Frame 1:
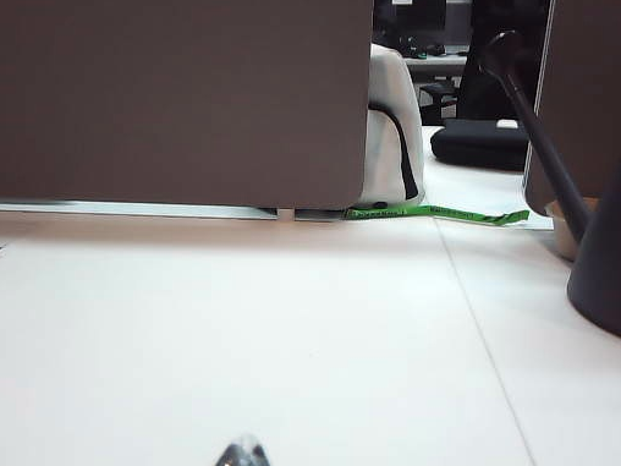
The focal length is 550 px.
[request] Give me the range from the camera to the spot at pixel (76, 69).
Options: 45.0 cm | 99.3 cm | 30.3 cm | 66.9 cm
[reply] 66.9 cm
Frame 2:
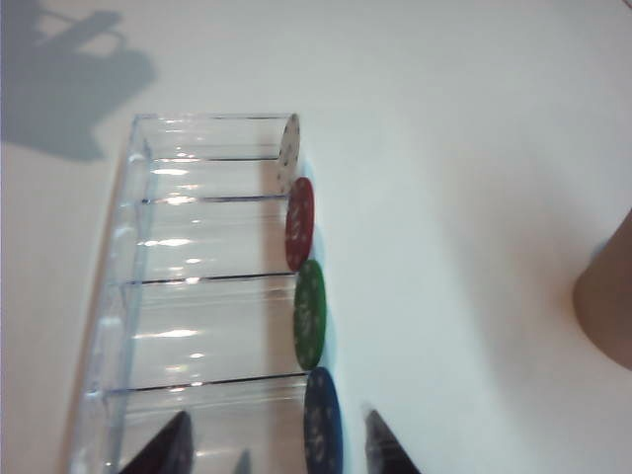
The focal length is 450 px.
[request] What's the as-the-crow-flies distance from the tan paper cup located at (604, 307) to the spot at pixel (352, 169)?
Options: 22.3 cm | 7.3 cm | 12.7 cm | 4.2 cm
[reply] 12.7 cm
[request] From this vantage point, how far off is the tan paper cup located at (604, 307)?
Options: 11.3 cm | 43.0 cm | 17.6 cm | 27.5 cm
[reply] 17.6 cm
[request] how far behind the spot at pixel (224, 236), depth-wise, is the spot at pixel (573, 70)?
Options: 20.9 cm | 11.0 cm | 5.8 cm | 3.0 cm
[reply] 11.0 cm
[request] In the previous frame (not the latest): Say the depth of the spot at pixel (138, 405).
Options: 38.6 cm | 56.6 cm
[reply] 38.6 cm
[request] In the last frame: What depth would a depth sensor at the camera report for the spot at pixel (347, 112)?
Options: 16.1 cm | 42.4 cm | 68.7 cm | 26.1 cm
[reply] 26.1 cm
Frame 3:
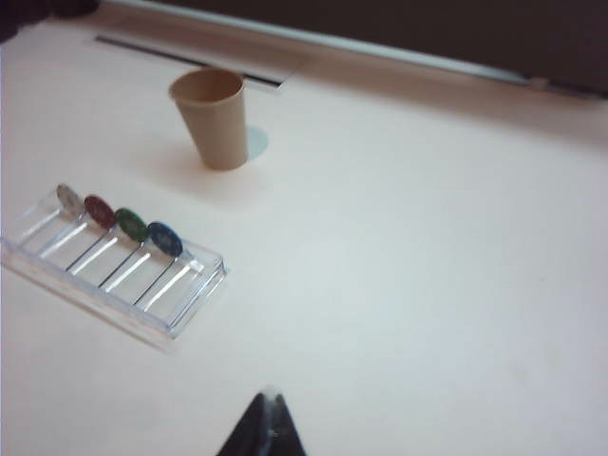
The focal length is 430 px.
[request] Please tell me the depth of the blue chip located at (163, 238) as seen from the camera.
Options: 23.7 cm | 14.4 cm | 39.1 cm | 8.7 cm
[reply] 39.1 cm
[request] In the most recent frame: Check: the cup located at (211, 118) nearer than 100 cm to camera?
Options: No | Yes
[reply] Yes
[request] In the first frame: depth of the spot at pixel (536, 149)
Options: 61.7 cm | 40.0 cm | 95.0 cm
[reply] 61.7 cm
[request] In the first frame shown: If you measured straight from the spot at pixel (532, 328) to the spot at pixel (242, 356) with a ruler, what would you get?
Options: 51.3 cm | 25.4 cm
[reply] 25.4 cm
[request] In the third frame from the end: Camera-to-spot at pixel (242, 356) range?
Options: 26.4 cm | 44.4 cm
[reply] 44.4 cm
